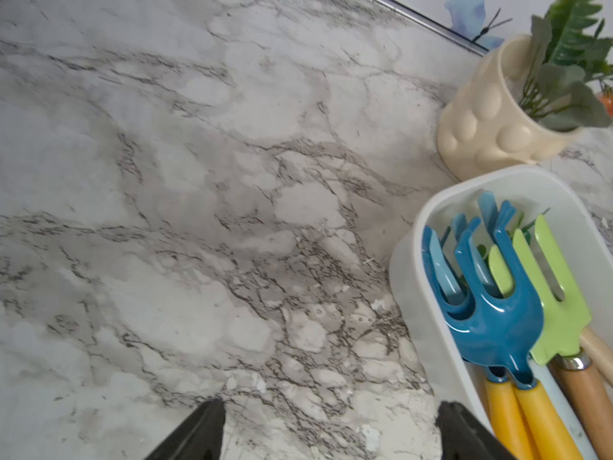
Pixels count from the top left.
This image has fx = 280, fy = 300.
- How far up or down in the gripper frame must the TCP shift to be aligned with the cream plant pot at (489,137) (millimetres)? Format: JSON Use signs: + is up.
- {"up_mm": 66}
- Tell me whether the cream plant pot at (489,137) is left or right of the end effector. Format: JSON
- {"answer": "right"}
